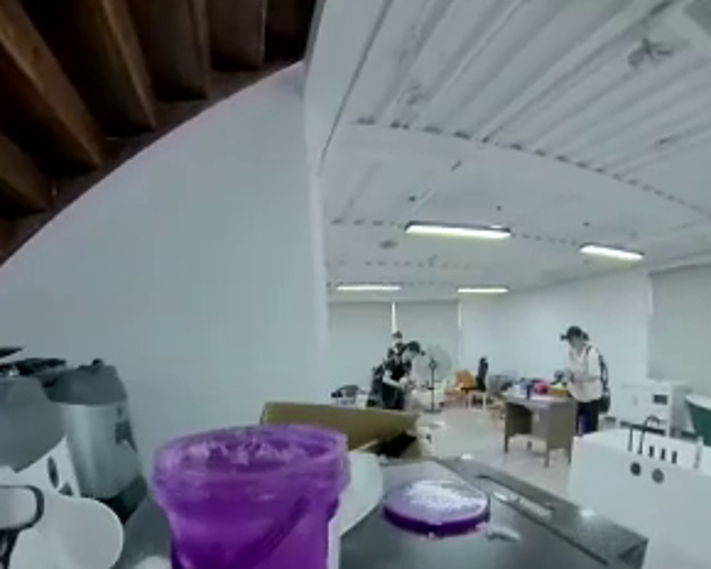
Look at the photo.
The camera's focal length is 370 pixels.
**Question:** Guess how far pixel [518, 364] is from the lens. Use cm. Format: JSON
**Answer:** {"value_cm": 593.0}

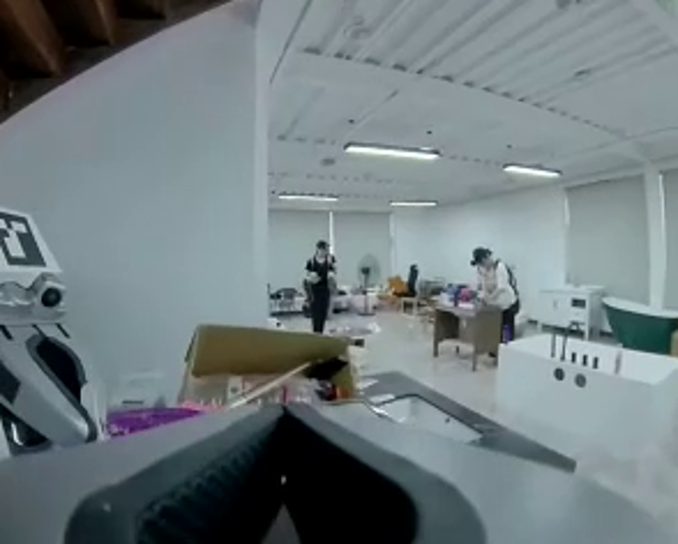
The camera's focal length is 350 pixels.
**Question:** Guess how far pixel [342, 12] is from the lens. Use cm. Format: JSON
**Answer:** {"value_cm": 177.6}

